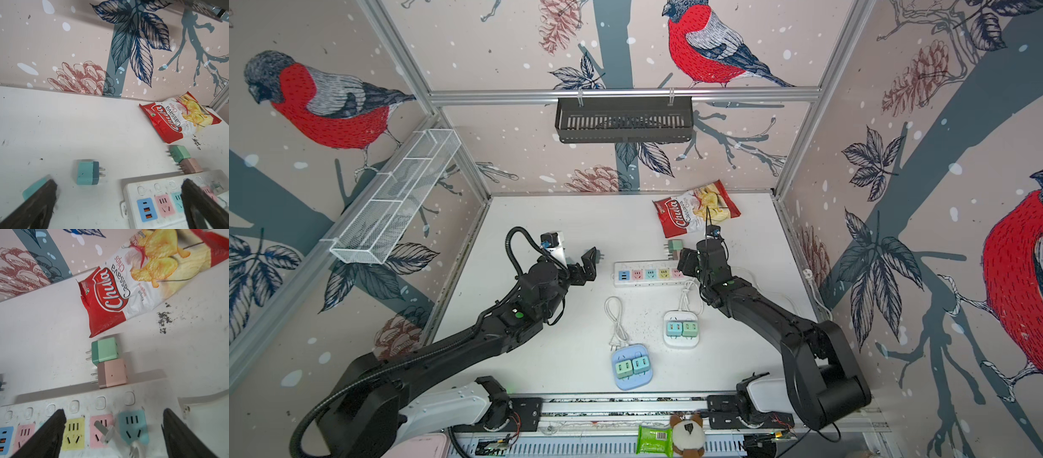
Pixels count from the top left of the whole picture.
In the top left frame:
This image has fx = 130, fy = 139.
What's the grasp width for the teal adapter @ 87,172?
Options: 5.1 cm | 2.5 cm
5.1 cm
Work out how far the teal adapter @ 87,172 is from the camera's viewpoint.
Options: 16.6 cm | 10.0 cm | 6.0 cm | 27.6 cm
27.6 cm
